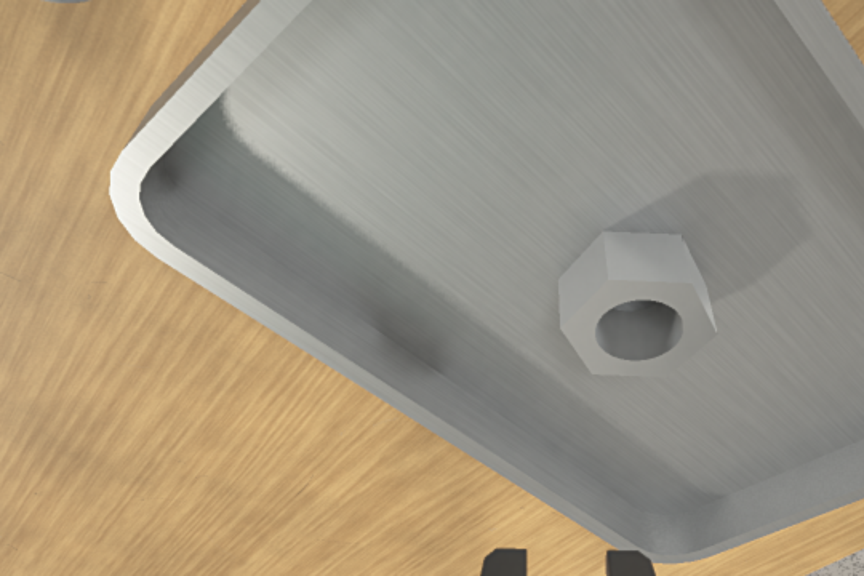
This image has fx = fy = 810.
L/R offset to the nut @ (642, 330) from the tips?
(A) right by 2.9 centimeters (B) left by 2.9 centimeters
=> A
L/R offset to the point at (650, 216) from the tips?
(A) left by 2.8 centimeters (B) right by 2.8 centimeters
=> B
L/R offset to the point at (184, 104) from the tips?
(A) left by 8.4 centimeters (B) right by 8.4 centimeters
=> A
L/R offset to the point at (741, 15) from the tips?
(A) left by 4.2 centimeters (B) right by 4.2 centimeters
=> B
